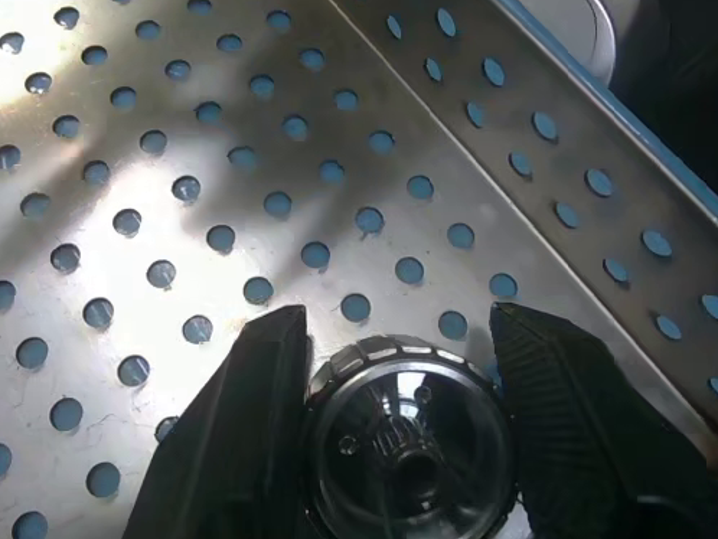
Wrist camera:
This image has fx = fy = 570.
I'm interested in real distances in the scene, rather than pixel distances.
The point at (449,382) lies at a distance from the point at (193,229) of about 0.066 metres.
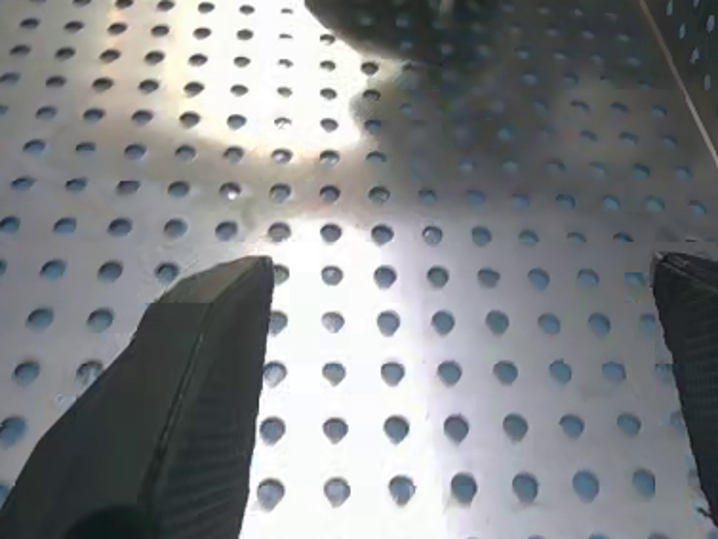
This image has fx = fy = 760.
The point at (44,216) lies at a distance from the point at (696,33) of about 0.232 metres.
